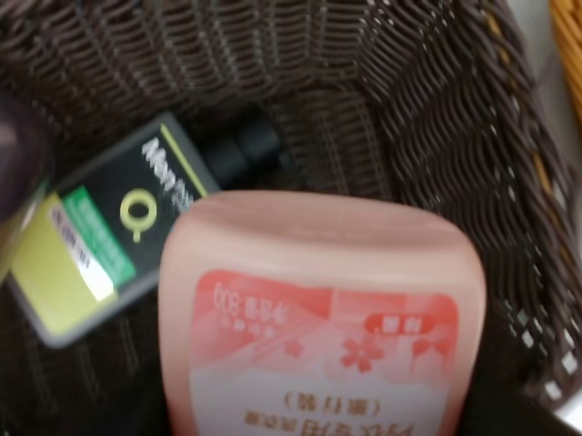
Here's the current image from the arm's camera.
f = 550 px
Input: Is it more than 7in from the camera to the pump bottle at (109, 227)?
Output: Yes.
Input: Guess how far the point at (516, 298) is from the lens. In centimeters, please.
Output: Around 22.2cm.
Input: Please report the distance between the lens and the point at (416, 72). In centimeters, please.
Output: Around 26.2cm.
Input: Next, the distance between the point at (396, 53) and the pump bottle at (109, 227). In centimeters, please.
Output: Around 15.8cm.
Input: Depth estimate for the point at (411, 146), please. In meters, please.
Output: Around 0.281m.
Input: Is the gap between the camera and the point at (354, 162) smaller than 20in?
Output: Yes.
